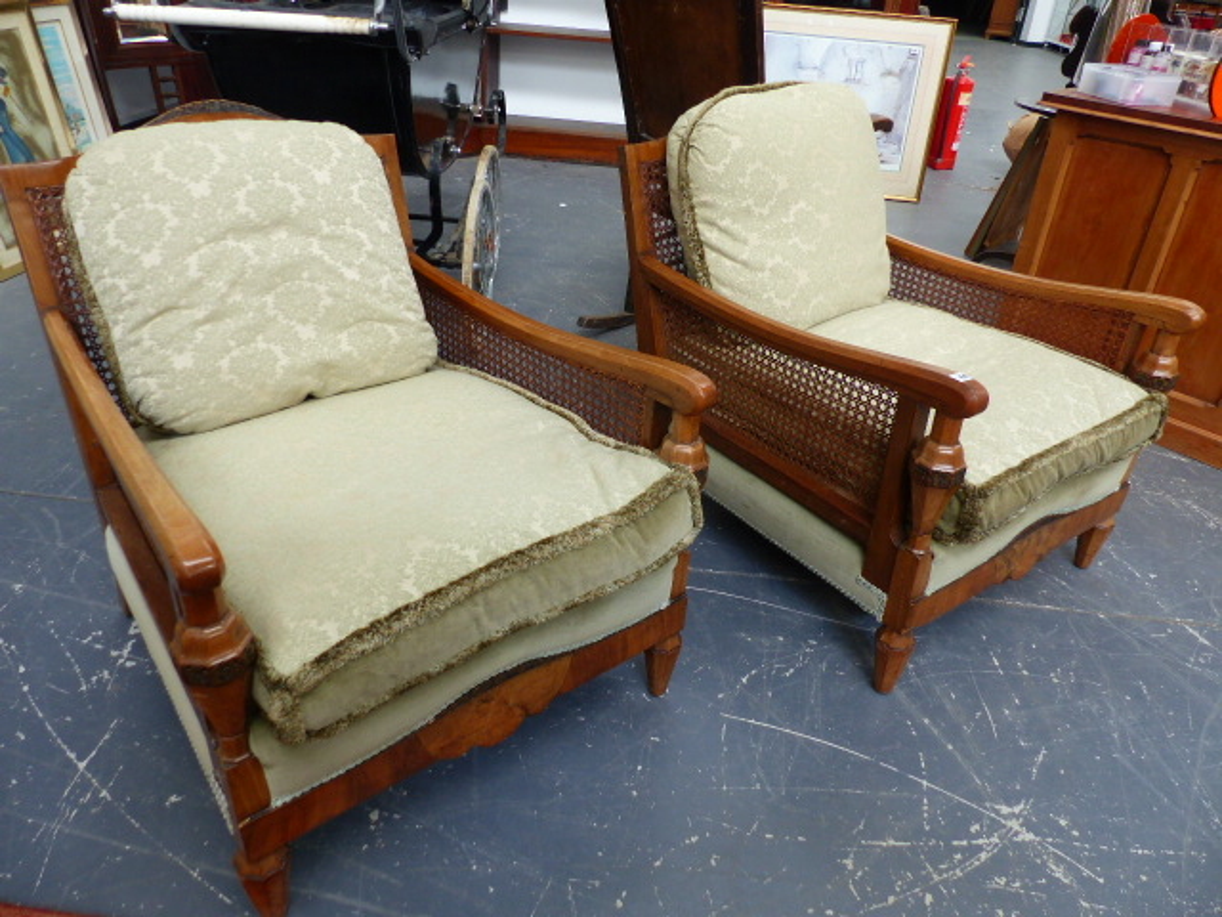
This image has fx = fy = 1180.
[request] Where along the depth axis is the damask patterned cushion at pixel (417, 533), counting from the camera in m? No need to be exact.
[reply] ~1.4 m
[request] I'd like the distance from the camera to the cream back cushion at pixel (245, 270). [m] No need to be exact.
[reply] ~1.6 m
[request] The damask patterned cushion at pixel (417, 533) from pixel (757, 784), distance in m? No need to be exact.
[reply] ~0.6 m
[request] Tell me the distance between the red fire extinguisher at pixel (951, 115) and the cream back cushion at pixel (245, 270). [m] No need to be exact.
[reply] ~3.6 m
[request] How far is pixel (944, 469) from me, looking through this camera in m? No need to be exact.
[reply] ~1.6 m
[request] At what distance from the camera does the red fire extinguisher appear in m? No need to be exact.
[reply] ~4.5 m
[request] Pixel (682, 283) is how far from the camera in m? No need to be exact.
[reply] ~1.8 m
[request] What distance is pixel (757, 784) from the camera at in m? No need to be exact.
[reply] ~1.7 m
